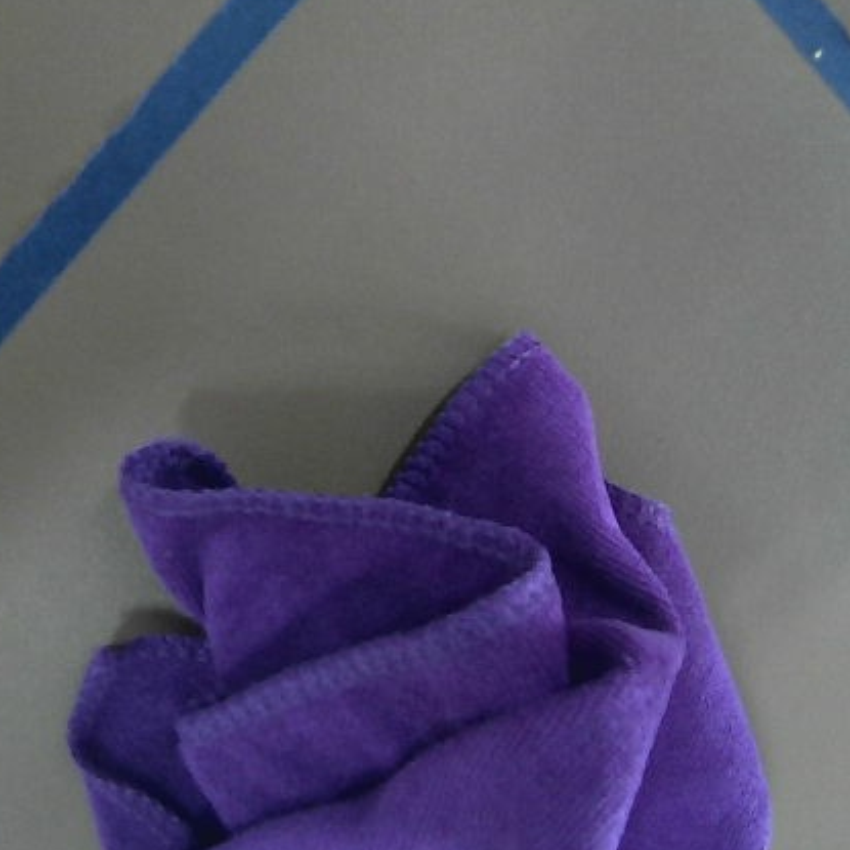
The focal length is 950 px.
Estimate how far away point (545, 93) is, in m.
0.196
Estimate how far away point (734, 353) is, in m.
0.213
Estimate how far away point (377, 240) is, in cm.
19.8
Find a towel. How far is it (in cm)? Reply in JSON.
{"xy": [449, 732], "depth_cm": 17.0}
